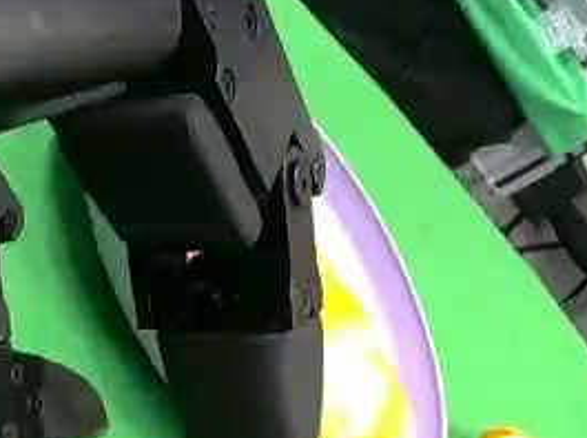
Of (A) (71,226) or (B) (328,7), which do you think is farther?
(B) (328,7)

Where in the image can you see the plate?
[424,428]

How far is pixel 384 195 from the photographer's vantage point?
54.7 cm

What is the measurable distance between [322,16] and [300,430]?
91.1cm

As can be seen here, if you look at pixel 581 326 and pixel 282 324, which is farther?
pixel 581 326

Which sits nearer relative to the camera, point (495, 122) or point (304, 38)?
point (304, 38)

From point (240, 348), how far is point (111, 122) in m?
0.042

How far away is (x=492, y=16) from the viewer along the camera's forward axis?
100.0 cm

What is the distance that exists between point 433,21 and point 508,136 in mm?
182

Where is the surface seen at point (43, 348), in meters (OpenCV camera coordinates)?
(-0.066, 0.034, 0.222)

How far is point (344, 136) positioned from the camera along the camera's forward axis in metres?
0.545

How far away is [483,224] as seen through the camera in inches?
28.80

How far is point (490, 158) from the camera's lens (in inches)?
44.00

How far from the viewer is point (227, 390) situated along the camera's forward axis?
0.136 m

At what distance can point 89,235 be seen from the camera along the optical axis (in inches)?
10.56

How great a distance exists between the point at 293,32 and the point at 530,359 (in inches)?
10.97

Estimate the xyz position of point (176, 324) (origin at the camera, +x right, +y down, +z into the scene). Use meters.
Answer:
(-0.019, 0.017, 0.138)

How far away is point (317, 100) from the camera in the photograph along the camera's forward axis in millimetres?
536
